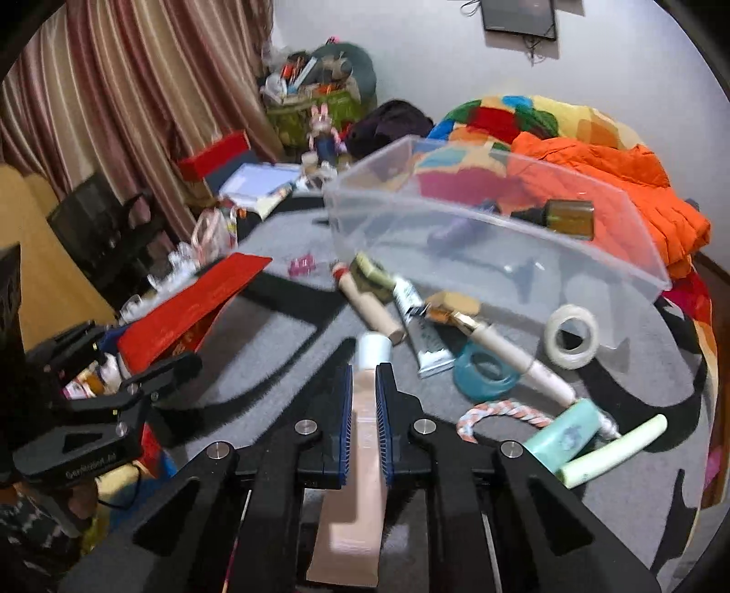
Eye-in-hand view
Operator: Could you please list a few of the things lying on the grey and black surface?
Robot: Clear bin, squeeze tubes, brush, twisted rope
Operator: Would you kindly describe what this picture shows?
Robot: A black gripper reaches over a cluttered grey and black surface holding a clear plastic bin and assorted small items, with an orange puffy garment and a colourful patchwork cover behind them.
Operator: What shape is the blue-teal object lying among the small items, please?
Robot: Round, like a ring
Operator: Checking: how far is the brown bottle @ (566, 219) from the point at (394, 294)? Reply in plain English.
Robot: The estimated distance from the point at (394, 294) to the brown bottle @ (566, 219) is 187 mm.
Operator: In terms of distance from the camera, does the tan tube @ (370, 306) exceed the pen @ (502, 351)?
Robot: yes
